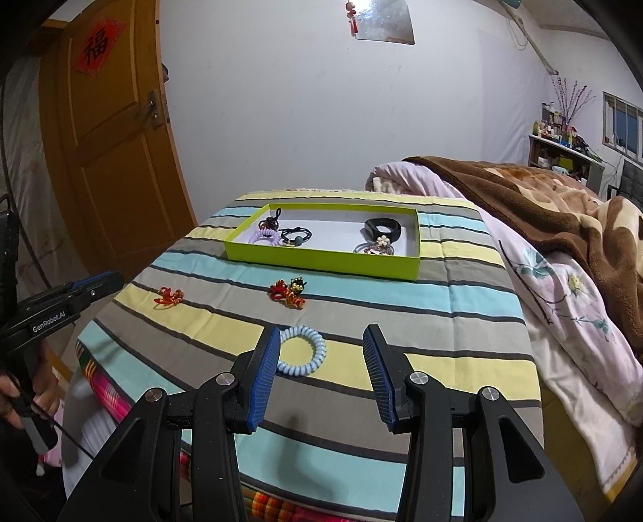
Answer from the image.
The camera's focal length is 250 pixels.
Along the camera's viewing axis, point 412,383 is 0.073 m out.
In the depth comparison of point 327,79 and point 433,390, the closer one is point 433,390.
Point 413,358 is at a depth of 0.203 m.
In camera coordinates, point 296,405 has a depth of 0.178 m.
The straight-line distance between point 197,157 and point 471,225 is 1.425 m.
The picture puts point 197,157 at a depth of 1.224 m.
